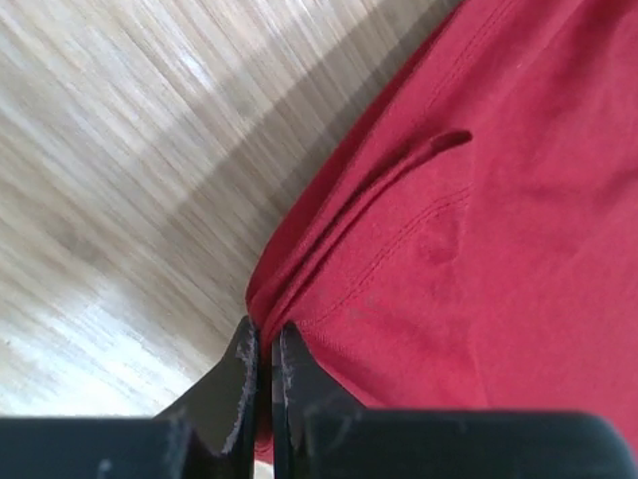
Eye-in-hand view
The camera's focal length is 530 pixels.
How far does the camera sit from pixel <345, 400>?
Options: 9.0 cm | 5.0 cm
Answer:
9.0 cm
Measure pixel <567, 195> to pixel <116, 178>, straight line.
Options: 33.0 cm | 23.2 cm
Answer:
23.2 cm
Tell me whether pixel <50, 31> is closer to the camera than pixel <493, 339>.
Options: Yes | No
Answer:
Yes
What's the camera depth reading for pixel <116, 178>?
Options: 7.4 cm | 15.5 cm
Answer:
15.5 cm
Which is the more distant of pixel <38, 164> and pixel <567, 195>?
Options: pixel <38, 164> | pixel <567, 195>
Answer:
pixel <567, 195>
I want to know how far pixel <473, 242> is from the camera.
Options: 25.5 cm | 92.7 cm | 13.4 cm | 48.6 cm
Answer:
25.5 cm
